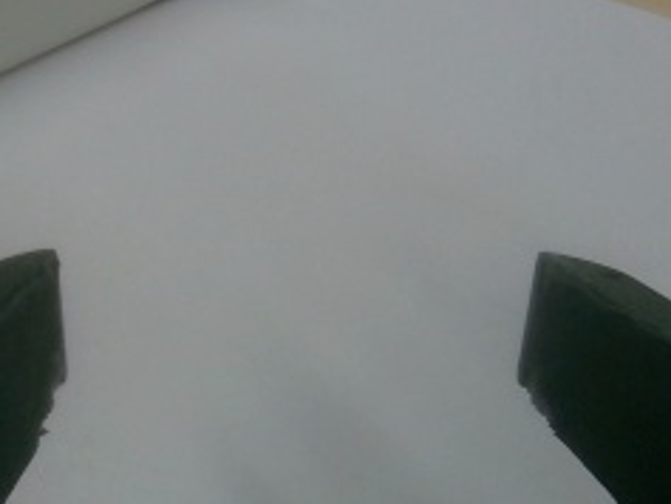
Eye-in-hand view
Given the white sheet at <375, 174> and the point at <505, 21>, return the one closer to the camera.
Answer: the white sheet at <375, 174>
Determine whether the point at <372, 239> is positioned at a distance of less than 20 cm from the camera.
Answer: nope
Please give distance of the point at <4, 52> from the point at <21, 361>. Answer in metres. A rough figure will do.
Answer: 0.32 m
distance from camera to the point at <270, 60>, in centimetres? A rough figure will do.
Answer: 34 cm
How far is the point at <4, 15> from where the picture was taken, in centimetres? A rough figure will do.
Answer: 31 cm
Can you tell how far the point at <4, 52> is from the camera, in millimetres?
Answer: 324 mm
